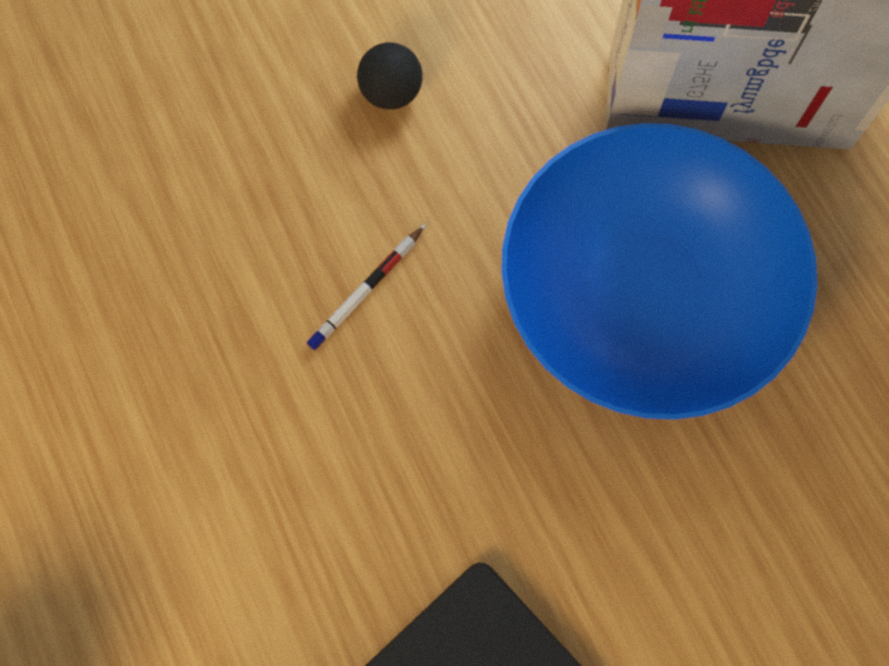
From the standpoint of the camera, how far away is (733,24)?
1.911 ft

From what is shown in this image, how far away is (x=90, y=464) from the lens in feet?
2.15

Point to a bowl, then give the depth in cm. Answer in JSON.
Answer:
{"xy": [659, 271], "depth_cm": 68.1}

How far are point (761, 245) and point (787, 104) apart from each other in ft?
0.28

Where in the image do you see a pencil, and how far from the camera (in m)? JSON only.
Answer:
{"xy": [363, 289], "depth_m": 0.677}

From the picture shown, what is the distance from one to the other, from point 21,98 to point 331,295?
25.4 cm

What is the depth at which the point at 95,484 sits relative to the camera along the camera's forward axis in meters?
0.65

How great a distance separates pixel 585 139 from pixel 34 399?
37.3 centimetres

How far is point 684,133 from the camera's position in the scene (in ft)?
2.17

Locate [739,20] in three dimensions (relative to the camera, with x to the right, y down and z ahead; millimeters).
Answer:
(157, -167, 579)

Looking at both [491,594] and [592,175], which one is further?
[592,175]

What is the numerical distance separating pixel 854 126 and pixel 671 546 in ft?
0.93

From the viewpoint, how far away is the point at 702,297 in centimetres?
67.6

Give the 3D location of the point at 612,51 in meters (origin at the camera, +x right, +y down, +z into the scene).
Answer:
(0.109, -0.184, 0.707)

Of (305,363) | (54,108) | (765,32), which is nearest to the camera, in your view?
(765,32)

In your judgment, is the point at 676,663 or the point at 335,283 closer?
the point at 676,663

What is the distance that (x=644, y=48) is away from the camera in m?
0.61

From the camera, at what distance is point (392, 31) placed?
2.418 ft

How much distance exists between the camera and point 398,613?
2.063ft
